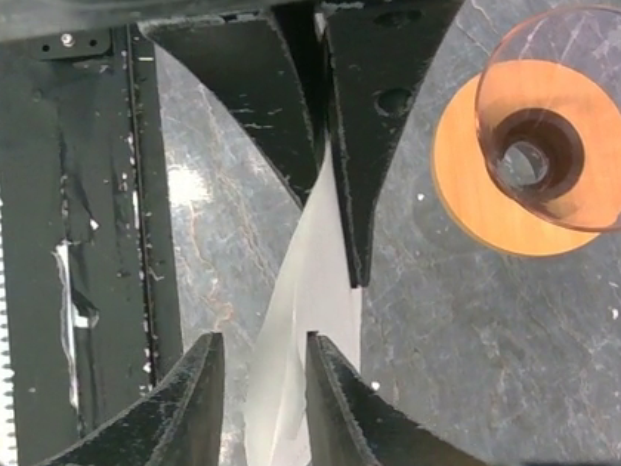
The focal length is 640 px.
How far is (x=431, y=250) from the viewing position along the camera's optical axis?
0.530 metres

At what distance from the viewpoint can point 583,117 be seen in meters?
0.397

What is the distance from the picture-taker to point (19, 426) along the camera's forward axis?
1.599ft

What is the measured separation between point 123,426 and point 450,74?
51.3 centimetres

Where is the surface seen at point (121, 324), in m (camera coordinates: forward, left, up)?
(0.506, 0.154, -0.075)

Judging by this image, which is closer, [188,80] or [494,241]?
[494,241]

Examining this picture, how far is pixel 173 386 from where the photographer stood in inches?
4.21

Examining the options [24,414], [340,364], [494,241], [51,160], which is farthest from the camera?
[51,160]

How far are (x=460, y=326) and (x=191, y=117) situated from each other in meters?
0.282

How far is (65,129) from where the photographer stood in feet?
1.736

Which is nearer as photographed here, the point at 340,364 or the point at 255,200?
the point at 340,364

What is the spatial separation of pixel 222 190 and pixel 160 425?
0.448 metres

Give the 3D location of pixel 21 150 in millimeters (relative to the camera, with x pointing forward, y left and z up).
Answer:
(524, 242, 69)

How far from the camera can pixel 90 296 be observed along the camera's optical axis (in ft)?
1.666

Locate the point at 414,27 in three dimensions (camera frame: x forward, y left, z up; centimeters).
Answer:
(10.3, -1.6, 3.2)

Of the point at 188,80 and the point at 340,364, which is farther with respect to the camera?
the point at 188,80

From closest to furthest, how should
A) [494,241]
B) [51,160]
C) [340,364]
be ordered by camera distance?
[340,364] < [494,241] < [51,160]

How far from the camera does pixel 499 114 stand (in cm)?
39.6

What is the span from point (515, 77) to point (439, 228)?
0.534 feet

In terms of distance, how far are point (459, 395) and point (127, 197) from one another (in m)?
0.315

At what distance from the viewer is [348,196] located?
15.7cm

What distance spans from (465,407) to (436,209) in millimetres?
162

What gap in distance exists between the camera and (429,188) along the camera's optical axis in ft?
1.764
